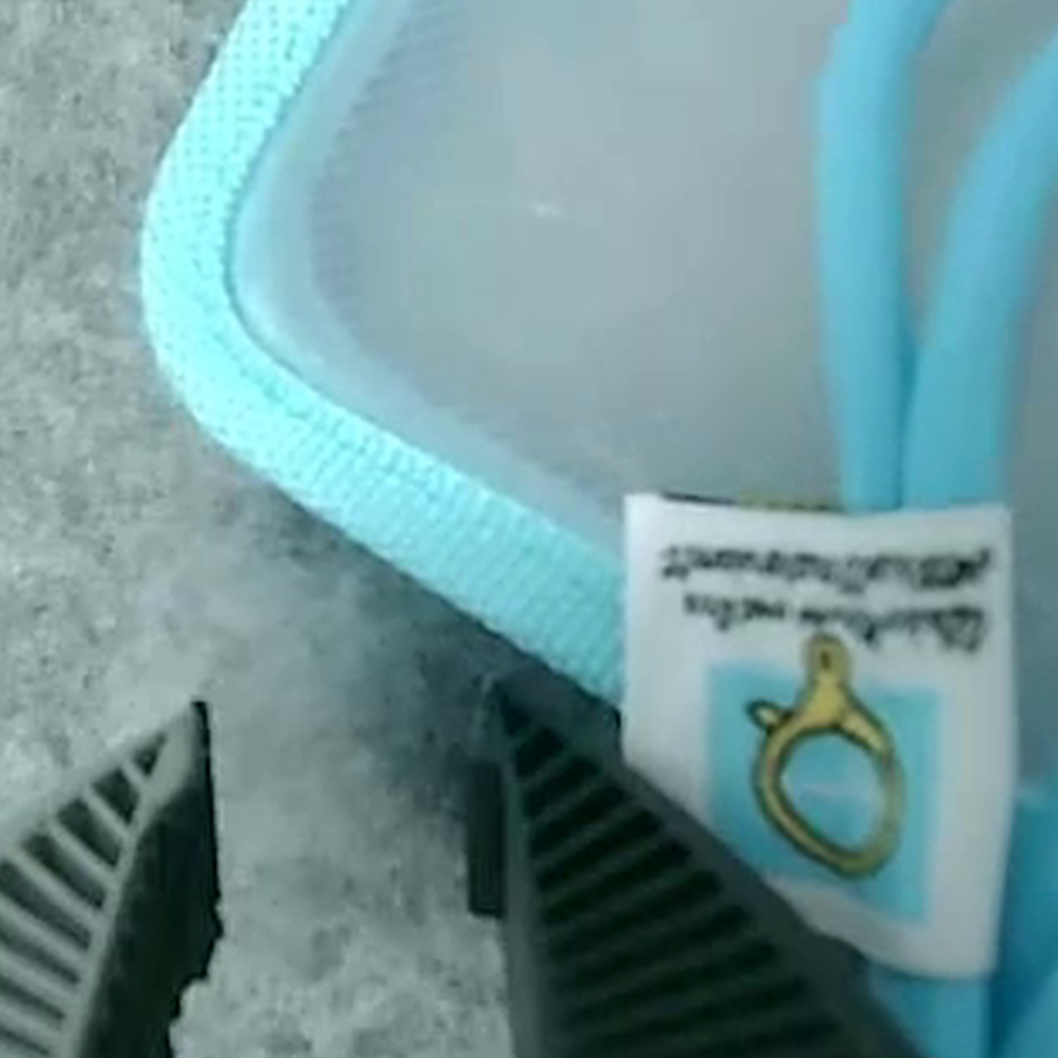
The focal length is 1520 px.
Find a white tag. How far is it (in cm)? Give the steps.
Position in the image: (815, 656)
Edges: (626, 731), (1016, 741)
Apparent span = sqrt((1016 - 626)^2 + (741 - 731)^2) = 390 px
Actual span: about 2.5 cm
Depth = focal length * actual span / apparent span = 1520 * 2.5 / 390 = 9.7 cm
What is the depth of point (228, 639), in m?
0.157
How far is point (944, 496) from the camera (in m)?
0.106
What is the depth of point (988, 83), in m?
0.137
